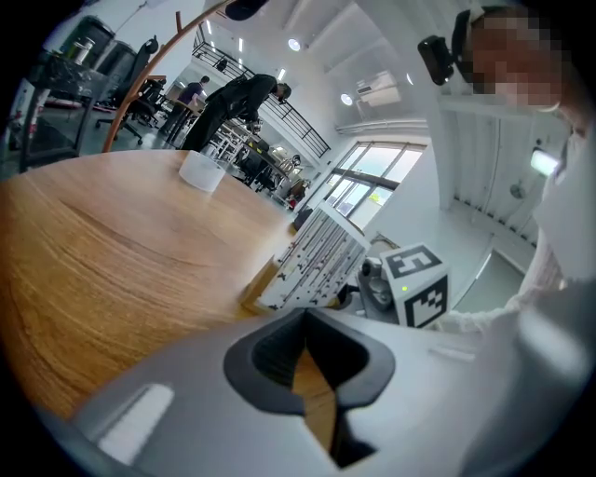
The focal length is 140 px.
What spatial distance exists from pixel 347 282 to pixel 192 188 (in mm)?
362

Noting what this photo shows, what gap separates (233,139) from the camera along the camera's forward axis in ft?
12.782

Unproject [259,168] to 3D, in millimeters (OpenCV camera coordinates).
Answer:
(-527, -901, 1659)

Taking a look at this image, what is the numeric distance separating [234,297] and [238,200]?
1.197 feet

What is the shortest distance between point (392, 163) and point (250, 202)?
4608mm

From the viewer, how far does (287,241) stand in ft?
1.426

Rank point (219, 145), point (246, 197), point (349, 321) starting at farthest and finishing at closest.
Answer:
point (219, 145)
point (246, 197)
point (349, 321)

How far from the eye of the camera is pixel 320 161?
575.6 cm

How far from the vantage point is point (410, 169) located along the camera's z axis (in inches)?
117.69

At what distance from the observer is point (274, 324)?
0.076 m

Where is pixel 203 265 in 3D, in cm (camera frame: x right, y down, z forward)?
(-11.2, 3.2, 14.2)

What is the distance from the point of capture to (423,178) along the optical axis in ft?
8.083

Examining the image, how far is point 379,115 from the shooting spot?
3.635 meters

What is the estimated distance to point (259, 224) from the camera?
1.250 feet

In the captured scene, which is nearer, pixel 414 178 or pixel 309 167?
pixel 414 178

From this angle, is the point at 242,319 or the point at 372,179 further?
the point at 372,179

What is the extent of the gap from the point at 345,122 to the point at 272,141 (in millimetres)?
3280
